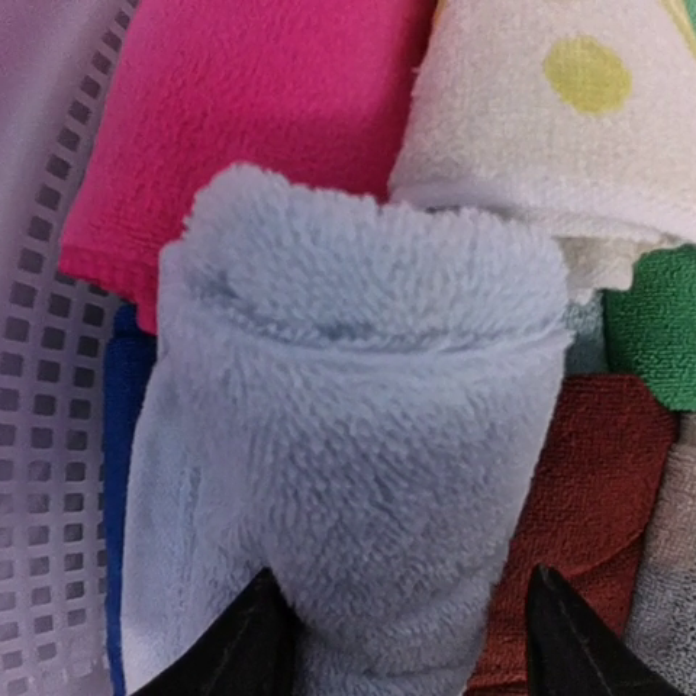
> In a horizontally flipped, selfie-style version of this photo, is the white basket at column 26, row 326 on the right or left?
right
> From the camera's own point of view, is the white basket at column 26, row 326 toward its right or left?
left
